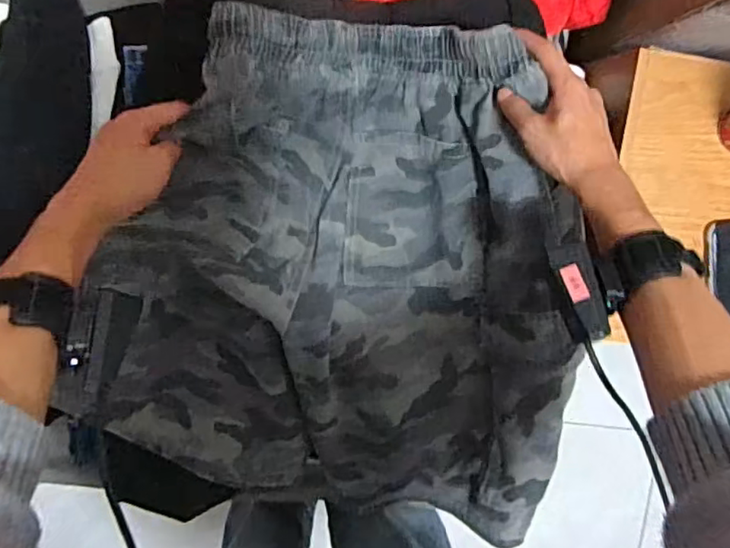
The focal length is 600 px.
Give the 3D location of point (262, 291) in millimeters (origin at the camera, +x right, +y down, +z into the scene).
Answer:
(-99, 14, 593)

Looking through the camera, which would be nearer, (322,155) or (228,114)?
(228,114)

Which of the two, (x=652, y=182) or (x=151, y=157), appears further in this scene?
(x=652, y=182)

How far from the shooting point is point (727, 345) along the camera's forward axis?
370 millimetres

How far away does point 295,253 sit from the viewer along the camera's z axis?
1.980ft

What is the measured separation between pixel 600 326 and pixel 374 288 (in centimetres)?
26.3

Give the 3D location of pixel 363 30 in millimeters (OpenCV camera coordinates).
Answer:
(-2, -237, 561)

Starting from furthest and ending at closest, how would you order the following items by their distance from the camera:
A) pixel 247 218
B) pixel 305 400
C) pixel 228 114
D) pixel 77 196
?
pixel 305 400, pixel 247 218, pixel 228 114, pixel 77 196

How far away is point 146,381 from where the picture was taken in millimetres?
631

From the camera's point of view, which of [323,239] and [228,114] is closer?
[228,114]

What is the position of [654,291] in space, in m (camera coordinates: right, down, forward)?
(0.191, 0.010, 0.393)

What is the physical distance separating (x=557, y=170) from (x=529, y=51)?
0.358 ft

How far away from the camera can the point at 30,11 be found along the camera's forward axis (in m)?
0.63

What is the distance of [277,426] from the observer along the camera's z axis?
2.185 feet

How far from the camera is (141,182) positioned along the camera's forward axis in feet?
1.49

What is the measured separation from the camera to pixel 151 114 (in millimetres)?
490

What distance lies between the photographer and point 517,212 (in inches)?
21.98

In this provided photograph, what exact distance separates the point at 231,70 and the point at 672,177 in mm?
452

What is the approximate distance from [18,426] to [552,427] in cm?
47.2

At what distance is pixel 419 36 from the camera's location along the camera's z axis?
55.0 centimetres

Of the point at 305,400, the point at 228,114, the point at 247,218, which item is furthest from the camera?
the point at 305,400

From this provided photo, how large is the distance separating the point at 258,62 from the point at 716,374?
1.405 feet

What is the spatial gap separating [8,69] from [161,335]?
12.74 inches
